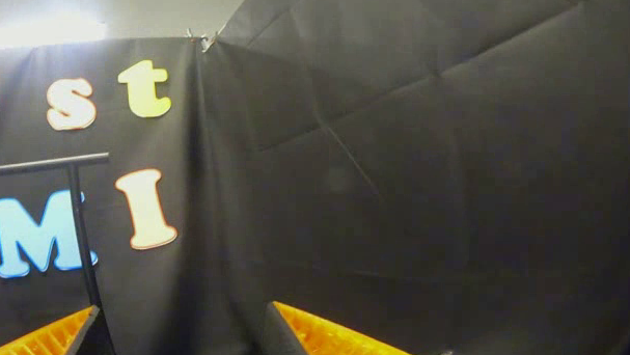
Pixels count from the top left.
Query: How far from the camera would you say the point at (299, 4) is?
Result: The z-distance from the camera to the point at (299, 4) is 687 mm.
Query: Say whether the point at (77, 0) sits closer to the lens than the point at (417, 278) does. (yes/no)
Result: no
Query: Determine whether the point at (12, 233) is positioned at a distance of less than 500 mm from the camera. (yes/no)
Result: no
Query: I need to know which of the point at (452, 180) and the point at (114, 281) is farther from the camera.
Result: Of the two, the point at (452, 180) and the point at (114, 281), the farther is the point at (114, 281).
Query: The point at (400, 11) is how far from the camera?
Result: Seen from the camera, the point at (400, 11) lies at a depth of 458 mm.
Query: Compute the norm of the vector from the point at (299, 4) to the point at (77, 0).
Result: distance from the point at (299, 4) to the point at (77, 0) is roughly 2137 mm
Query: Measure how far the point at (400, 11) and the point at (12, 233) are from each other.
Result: The point at (400, 11) and the point at (12, 233) are 1191 mm apart.
